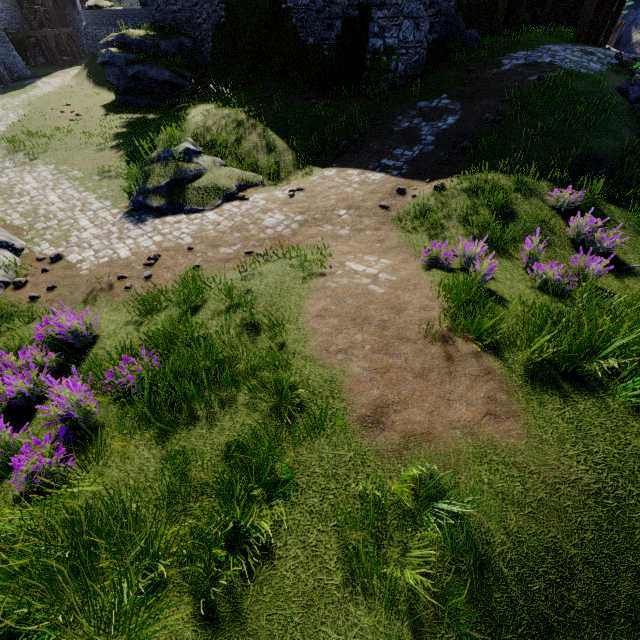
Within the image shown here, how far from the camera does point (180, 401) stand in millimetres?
4176

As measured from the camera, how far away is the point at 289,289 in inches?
245

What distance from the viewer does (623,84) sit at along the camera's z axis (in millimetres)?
37938

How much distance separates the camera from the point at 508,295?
5746 millimetres

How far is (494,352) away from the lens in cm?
448

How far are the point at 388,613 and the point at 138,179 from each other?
11.8m

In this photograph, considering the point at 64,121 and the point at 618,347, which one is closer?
the point at 618,347

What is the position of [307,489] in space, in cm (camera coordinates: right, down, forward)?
(-13, 176, 333)

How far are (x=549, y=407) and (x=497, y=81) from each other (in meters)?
13.6

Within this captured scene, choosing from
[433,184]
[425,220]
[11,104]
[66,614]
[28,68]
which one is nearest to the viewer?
[66,614]

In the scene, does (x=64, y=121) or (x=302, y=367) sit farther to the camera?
(x=64, y=121)

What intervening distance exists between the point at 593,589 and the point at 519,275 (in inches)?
200

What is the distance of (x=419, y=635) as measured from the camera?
2.55 m

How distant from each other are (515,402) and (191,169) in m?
11.3

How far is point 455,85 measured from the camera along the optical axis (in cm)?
1271

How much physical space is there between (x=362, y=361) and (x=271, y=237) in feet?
18.3

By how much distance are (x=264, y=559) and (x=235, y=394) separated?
193 cm

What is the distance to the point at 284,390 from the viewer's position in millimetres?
3914

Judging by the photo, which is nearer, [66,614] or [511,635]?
[66,614]

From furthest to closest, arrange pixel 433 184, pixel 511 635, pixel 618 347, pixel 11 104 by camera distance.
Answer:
pixel 11 104 → pixel 433 184 → pixel 618 347 → pixel 511 635

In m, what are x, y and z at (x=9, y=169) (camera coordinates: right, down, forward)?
(-13.02, -6.31, 13.42)

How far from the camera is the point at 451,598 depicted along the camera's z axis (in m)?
2.54

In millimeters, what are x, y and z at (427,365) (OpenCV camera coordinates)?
(1489, 630, 4434)
